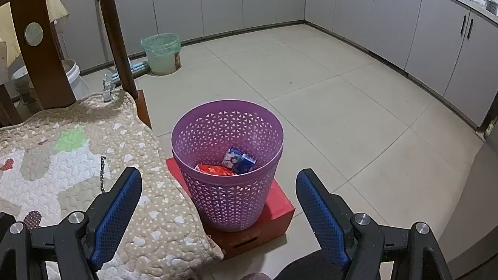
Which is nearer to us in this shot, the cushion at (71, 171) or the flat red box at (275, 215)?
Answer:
the cushion
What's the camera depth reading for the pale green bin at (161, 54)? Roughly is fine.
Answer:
about 1398 millimeters
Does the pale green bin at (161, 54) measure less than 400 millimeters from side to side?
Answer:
yep
